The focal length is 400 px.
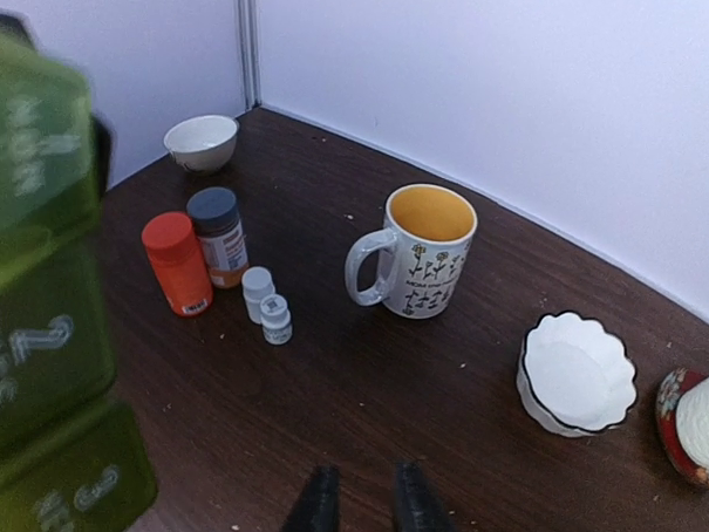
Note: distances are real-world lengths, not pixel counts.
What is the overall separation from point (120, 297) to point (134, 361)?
9.6 cm

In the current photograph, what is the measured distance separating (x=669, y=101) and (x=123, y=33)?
80.3 centimetres

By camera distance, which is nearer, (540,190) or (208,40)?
(540,190)

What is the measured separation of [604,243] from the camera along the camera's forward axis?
532 mm

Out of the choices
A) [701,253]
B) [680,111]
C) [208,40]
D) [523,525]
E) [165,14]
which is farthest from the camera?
[208,40]

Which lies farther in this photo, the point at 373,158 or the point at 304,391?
the point at 373,158

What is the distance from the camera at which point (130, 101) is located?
575mm

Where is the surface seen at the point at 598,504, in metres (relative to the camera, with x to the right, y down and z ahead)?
(0.233, 0.228, 0.283)

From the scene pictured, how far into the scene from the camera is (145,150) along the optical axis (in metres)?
0.655

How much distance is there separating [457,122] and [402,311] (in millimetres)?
336

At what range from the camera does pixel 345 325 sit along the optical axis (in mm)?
417

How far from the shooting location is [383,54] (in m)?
0.581

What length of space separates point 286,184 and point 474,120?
302mm

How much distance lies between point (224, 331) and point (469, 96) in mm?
468

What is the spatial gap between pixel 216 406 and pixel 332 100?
569 mm

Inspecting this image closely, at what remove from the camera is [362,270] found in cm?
47.7

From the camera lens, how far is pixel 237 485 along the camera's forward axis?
29.4 cm

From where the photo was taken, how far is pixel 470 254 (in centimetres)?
50.2

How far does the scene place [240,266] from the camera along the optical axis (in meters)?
0.429

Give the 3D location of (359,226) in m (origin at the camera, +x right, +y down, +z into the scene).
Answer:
(0.006, -0.052, 0.525)

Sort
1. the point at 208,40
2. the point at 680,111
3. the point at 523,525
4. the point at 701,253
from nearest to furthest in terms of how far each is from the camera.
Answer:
the point at 523,525
the point at 680,111
the point at 701,253
the point at 208,40

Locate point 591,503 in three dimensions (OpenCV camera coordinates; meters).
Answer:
(0.225, 0.226, 0.285)

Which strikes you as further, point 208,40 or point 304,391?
point 208,40
